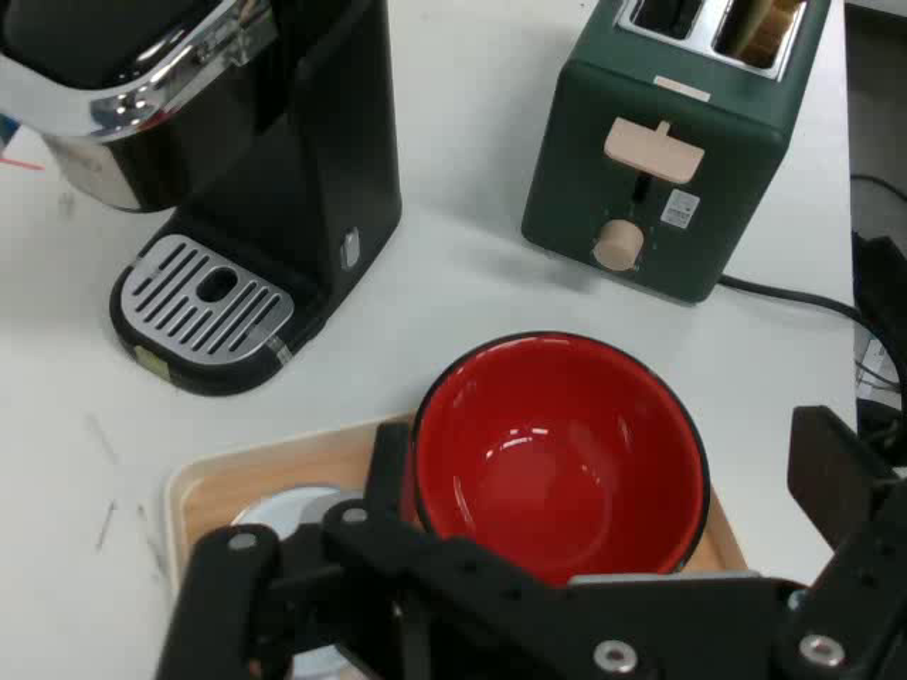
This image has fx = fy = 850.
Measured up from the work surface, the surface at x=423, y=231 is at 0.0 cm.
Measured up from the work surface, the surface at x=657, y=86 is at 16.1 cm.
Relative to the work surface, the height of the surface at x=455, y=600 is 36.0 cm.
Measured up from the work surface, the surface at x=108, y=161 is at 20.4 cm.
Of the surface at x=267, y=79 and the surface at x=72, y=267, the surface at x=72, y=267 is lower.
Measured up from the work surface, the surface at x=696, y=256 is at 5.6 cm.
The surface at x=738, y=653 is 36.5 cm above the work surface.
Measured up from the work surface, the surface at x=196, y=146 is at 19.2 cm.
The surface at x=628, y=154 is 14.4 cm above the work surface.
